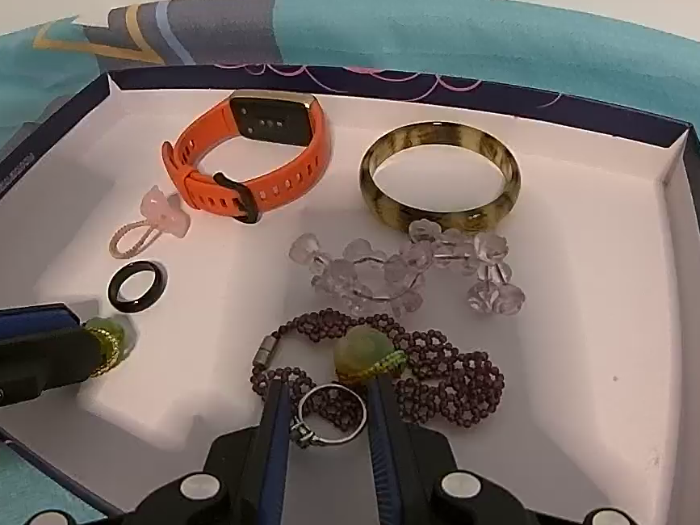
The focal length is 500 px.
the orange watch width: 66 mm
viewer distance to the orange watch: 211 mm
